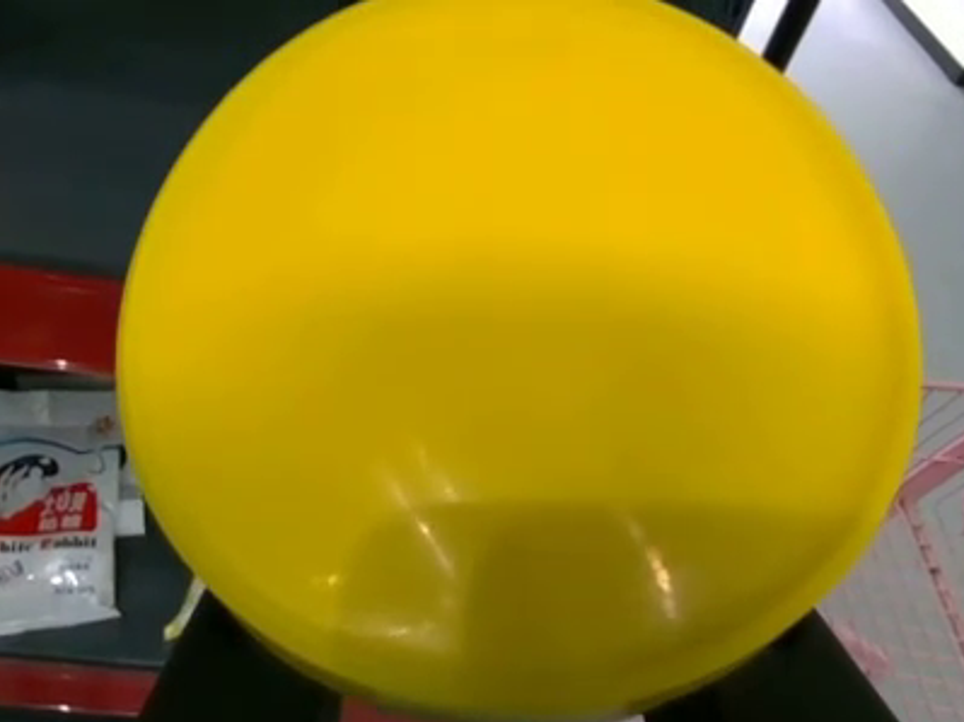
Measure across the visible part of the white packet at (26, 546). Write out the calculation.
Actual size ≈ 21.1 cm
Opposite edges: (26, 394), (26, 631)
Size in the image = 631 − 394 = 237 px
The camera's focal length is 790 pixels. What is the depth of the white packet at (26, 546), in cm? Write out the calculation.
Distance from the camera = focal length × actual size / size in the image = 790 × 21.1 / 237 = 70.3 cm
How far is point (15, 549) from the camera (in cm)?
65.3
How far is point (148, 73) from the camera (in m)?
0.426
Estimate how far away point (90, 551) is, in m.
0.664
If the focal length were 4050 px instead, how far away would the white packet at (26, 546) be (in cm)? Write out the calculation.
Distance from the camera = focal length × actual size / size in the image = 4050 × 21.1 / 237 = 360.6 cm
